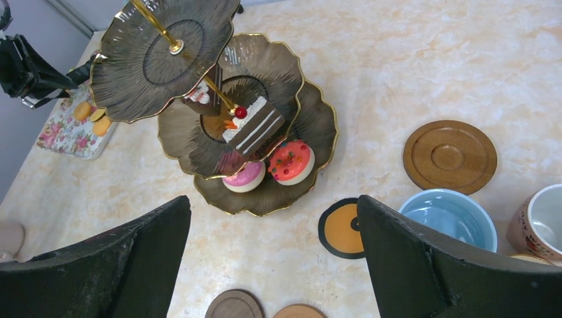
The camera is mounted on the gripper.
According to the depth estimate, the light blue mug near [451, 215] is thirty-four centimetres from the camera.
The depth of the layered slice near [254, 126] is thirty-one centimetres.
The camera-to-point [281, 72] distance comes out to thirty-five centimetres.
